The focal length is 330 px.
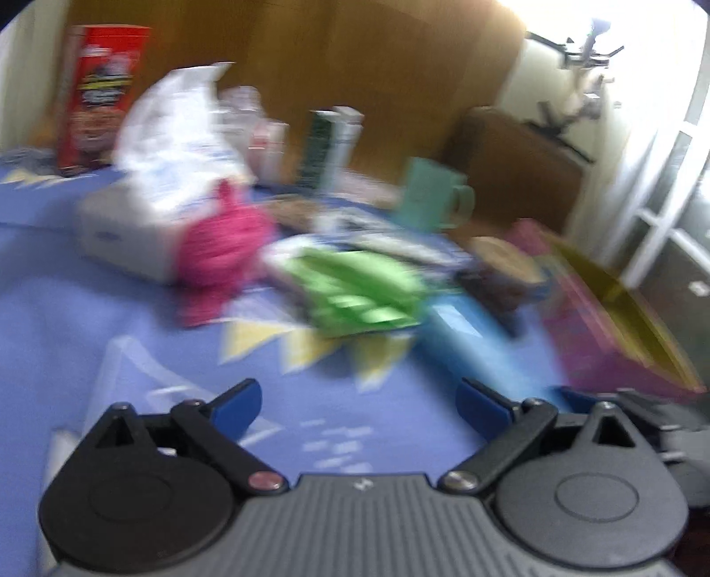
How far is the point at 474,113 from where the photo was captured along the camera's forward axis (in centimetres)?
45.8

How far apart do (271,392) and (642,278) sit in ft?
2.546

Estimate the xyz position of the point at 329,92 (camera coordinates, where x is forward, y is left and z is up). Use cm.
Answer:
(40.9, 5.0, 30.9)

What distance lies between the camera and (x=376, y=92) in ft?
1.381

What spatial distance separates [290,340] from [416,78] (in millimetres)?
445

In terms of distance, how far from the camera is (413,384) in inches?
8.16

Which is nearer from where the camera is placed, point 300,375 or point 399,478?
point 399,478

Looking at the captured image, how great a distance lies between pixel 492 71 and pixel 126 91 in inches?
22.91

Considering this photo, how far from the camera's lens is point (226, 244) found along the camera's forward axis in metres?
0.167

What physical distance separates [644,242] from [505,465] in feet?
2.607

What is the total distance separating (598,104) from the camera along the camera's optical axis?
0.412 metres

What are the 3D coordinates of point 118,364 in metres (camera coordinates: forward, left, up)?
(0.134, 0.127, -0.031)

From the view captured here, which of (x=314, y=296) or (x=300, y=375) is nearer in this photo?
(x=300, y=375)

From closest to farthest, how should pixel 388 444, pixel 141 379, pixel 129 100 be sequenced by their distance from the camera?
pixel 141 379 < pixel 388 444 < pixel 129 100

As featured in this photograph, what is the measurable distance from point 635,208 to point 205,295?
2.938ft

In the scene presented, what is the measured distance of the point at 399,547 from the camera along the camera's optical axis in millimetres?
43

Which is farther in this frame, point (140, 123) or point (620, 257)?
point (620, 257)

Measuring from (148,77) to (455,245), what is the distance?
1.738 ft

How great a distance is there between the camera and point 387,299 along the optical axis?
0.217 m

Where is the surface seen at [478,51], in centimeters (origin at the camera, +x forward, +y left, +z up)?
(39.1, -18.4, 40.6)

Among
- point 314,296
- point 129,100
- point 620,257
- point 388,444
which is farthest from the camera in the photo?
point 620,257

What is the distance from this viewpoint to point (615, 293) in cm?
52.4

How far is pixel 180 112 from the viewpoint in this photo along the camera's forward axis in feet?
0.610
